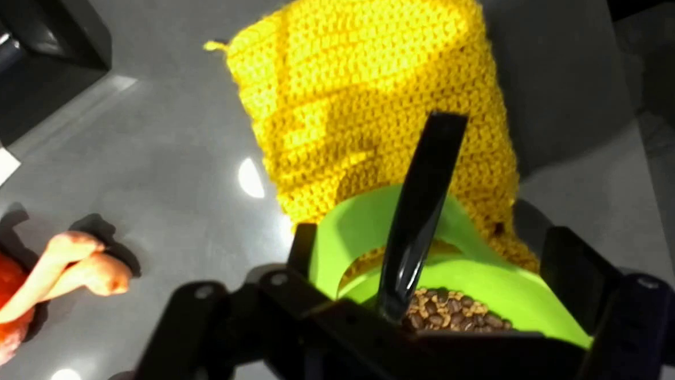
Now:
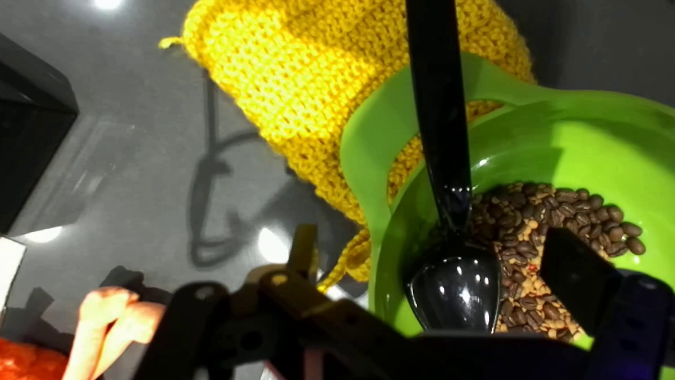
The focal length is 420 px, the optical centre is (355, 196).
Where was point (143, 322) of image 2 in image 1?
[101, 277]
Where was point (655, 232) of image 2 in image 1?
out of view
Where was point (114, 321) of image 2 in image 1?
[75, 262]
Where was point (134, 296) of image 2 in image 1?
[101, 247]
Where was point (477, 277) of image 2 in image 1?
hidden
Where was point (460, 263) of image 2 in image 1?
hidden
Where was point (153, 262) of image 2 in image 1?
[128, 221]
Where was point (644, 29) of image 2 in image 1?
[622, 206]
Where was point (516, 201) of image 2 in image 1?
[451, 306]
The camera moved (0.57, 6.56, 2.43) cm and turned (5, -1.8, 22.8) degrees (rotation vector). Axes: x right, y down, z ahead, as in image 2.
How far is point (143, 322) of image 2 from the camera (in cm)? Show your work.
In image 1: (101, 277)
Lens distortion: small
With the camera's turn undone = (101, 277) rotated by (-5, 1.8, -22.8) degrees = (170, 405)
Disparity in y = 405 − 322 = 83 px
Pixels from centre = 405 − 196 = 209 px
Depth = (focal length × move down − pixels from centre × move ahead) ÷ disparity = (420 × 6.56 − 209 × 2.43) ÷ 83 = (2755.2 − 507.87) ÷ 83 = 2247.33 ÷ 83 = 27.1 cm
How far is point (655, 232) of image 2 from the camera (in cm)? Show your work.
In image 1: out of view, so can't triangulate
Depth ≈ 24.3 cm
